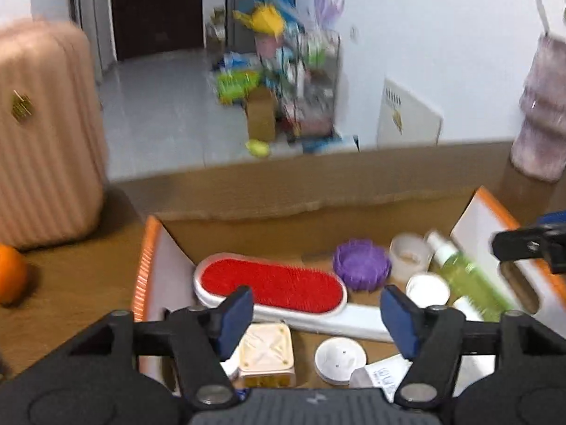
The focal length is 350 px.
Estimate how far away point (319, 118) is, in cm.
209.1
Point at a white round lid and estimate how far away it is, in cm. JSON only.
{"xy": [339, 357], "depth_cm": 25.4}
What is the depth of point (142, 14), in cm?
349.5
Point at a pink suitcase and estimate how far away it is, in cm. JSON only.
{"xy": [25, 135], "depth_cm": 23.9}
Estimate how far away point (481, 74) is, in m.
0.913
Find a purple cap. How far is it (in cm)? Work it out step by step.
Pixel: (360, 262)
Endpoints: (333, 265), (390, 265)
Apparent size = 390 - 333 = 57 px
Actual size: about 5.5 cm
Depth = focal length * actual size / apparent size = 350 * 5.5 / 57 = 33.8 cm
